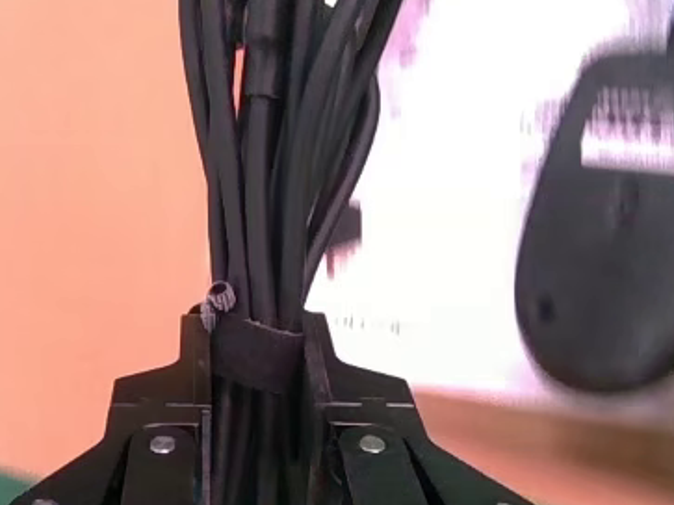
I need to know: is the spot at <563, 182> over 600 mm from the camera? Reply YES or NO.
=> NO
I need to know: is the mouse at <637, 227> over 110 mm from the camera? Reply YES or NO.
=> YES
I need to know: is the spot at <485, 403> over 100 mm from the camera? Reply YES or NO.
=> YES
I need to know: is the spot at <132, 483> over 230 mm from the camera? Reply YES or NO.
=> NO
